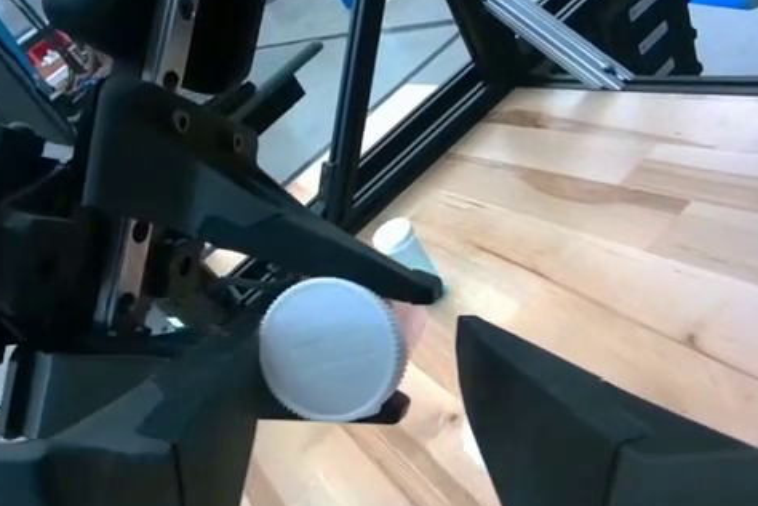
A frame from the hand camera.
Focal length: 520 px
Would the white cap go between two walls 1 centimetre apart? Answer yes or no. No
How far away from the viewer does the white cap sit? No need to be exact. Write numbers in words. Nine centimetres
